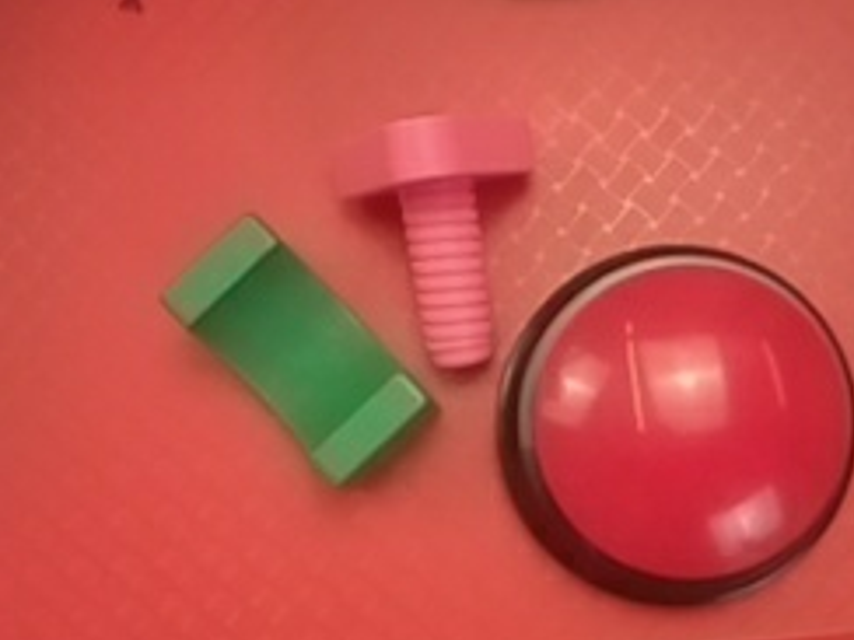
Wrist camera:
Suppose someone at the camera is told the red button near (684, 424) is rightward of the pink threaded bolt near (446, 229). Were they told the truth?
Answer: yes
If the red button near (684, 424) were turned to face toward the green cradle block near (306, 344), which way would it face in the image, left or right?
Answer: left
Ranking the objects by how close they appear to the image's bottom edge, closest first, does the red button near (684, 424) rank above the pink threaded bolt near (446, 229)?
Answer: yes
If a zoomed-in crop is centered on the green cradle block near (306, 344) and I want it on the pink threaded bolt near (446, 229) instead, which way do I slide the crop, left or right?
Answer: right
